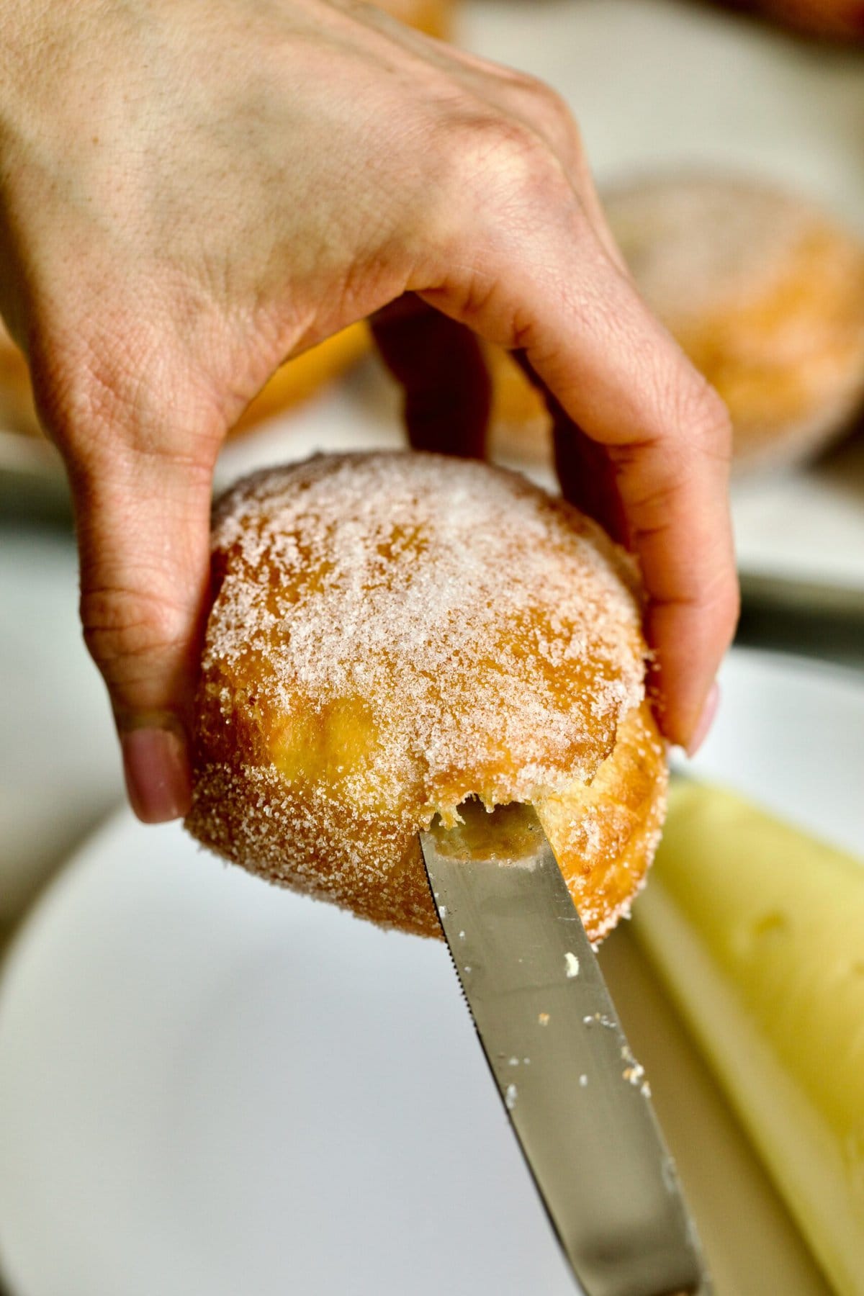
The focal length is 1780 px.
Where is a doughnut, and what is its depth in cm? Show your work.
Position in the image: (419, 682)
Edge pixels: (212, 589), (664, 790)
Size in pixels = √((664 - 212)² + (790 - 589)²) = 495 px
Physical size ≈ 7.8 cm
Depth = focal length · physical size / size in pixels = 1780 · 7.8 / 495 = 28.0 cm
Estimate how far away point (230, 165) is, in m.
0.29
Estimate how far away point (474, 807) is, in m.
0.28
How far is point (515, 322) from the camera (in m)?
0.30
